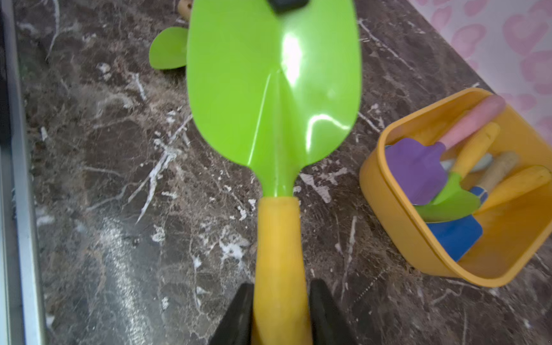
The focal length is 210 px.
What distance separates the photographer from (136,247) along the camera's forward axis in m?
0.197

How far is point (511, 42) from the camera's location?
0.401 meters

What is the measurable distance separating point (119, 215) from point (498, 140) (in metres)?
0.481

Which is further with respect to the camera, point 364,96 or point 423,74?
point 423,74

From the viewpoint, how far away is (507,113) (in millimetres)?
284

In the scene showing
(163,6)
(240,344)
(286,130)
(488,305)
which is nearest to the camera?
(240,344)

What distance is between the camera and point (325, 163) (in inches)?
10.73

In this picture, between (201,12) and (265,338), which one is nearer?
(265,338)

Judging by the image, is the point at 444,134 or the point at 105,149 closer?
the point at 105,149

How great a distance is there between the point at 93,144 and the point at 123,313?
15.9 cm

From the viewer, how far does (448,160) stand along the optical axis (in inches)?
10.91

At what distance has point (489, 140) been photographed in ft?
0.883

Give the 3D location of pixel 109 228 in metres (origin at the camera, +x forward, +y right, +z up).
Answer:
(0.200, -0.154, -0.048)

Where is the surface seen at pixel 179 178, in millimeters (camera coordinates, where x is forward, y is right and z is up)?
(230, -103, -5)

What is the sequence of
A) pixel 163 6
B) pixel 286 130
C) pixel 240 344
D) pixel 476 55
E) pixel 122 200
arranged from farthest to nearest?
1. pixel 476 55
2. pixel 163 6
3. pixel 122 200
4. pixel 286 130
5. pixel 240 344

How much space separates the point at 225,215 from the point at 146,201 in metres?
0.079

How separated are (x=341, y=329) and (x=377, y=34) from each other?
0.490m

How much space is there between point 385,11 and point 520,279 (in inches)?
19.30

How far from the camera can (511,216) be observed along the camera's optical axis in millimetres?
260

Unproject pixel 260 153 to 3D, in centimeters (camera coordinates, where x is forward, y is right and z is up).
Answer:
(10.0, -0.7, 0.8)

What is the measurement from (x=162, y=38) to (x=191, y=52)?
25.0 cm

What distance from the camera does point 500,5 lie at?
0.399 metres

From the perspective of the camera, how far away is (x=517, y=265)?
18.8 cm
